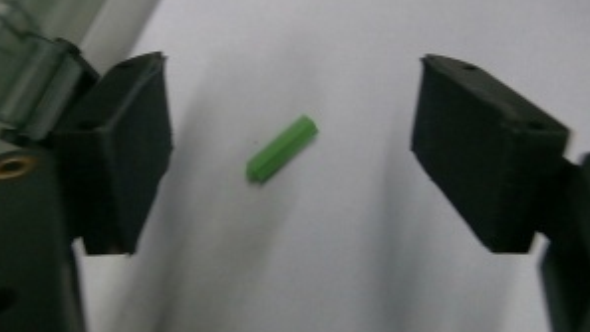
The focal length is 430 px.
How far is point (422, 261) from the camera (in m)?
0.131
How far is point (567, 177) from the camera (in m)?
0.073
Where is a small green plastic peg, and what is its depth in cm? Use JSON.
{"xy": [281, 150], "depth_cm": 12.7}
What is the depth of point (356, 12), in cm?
14.6
